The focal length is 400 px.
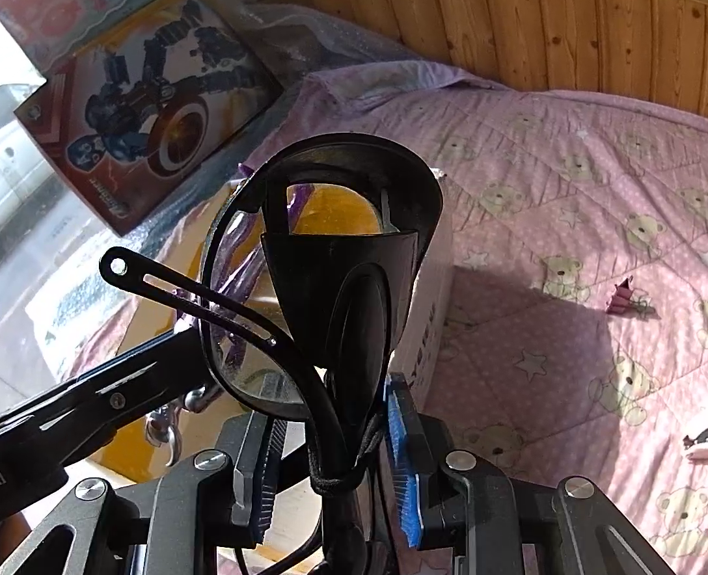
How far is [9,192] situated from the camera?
3.16 meters

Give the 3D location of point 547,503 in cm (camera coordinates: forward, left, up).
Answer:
(6.9, -4.2, -4.6)

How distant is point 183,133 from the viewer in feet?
2.23

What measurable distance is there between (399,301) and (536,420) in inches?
10.15

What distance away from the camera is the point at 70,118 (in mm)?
543

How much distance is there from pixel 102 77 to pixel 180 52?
0.533 ft

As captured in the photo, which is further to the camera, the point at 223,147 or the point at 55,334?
the point at 223,147

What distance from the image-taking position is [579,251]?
381mm

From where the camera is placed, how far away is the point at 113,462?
0.910ft

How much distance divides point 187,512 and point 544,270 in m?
0.40

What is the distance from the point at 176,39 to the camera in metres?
0.62

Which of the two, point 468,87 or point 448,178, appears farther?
point 468,87

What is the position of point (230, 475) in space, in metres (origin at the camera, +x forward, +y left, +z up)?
(0.076, 0.026, -0.040)

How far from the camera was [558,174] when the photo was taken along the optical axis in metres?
0.46

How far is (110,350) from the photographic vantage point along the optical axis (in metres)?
0.48

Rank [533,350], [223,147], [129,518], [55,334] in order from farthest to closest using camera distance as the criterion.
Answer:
[223,147] → [55,334] → [533,350] → [129,518]

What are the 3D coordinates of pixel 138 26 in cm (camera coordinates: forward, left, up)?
(57.1, 40.6, 50.2)

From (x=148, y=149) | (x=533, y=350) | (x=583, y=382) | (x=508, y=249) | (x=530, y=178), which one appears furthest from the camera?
(x=148, y=149)

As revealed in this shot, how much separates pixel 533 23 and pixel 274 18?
0.50 meters

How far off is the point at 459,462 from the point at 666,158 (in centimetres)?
58.7

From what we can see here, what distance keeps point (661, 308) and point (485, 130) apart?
0.38 meters

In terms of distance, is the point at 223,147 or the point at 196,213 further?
the point at 223,147

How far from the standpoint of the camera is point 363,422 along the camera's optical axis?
0.337 feet
